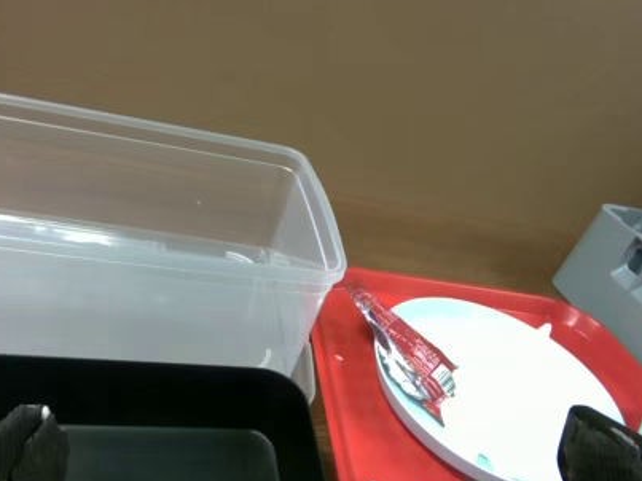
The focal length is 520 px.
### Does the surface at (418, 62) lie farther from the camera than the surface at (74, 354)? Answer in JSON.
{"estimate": true}

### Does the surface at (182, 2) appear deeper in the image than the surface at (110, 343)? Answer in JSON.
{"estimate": true}

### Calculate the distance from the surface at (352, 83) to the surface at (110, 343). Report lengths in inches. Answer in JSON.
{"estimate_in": 16.0}

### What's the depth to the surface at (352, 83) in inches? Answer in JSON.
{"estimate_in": 23.0}

